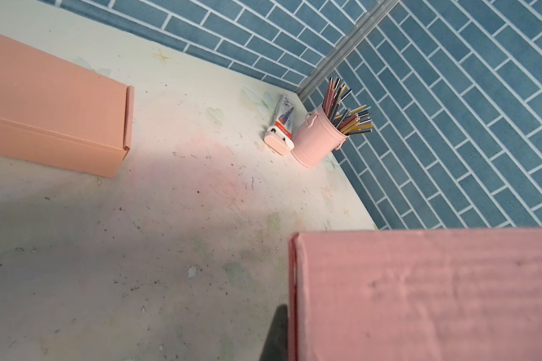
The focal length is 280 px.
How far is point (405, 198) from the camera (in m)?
0.771
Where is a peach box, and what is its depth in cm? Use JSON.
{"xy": [0, 99], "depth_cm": 24.4}
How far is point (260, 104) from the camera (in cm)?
67.8
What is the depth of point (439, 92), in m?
0.728
